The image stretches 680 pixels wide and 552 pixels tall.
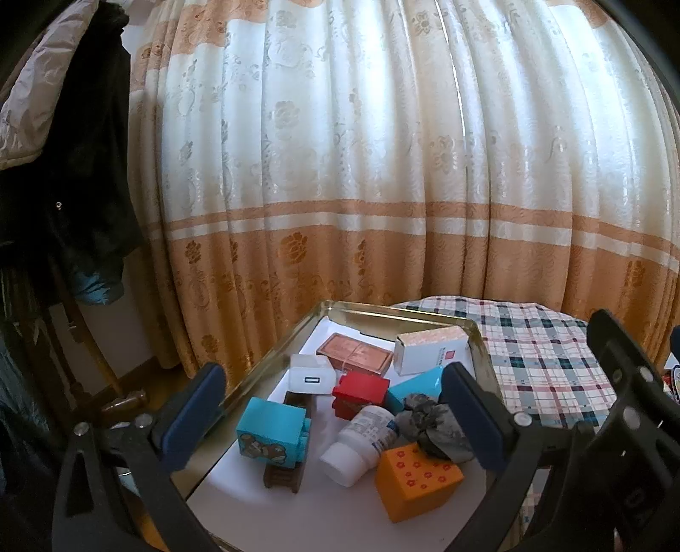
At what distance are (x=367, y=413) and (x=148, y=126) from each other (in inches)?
44.06

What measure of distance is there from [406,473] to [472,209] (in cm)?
46.9

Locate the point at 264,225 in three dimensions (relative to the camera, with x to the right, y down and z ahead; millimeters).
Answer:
(-169, -163, 616)

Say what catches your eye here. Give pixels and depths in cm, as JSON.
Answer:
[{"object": "copper-coloured box", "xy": [355, 353], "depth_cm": 26.4}, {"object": "white carton", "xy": [429, 350], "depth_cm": 24.4}, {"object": "orange flowered block", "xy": [414, 480], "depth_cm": 10.8}, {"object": "red block", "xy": [361, 392], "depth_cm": 19.3}, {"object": "gold metal tray", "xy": [463, 324], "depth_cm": 28.2}, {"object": "white pill bottle", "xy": [361, 446], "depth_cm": 14.1}]

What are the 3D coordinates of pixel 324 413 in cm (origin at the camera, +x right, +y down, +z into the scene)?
(-0.6, 10.6, 20.7)

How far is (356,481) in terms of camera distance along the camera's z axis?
0.140 metres

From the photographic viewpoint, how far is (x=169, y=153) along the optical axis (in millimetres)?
661

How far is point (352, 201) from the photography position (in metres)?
0.499

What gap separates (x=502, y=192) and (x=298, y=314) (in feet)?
1.852

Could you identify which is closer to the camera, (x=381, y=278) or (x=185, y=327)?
(x=381, y=278)

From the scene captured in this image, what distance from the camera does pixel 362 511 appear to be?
11.9cm

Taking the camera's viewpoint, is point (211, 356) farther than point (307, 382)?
Yes

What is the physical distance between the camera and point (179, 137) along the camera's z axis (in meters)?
0.645

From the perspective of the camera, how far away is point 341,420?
7.89 inches

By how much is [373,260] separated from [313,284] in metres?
0.183

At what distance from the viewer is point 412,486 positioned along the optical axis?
0.104 metres

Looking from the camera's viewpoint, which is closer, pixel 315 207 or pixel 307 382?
pixel 307 382

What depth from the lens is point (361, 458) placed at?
13.7 cm
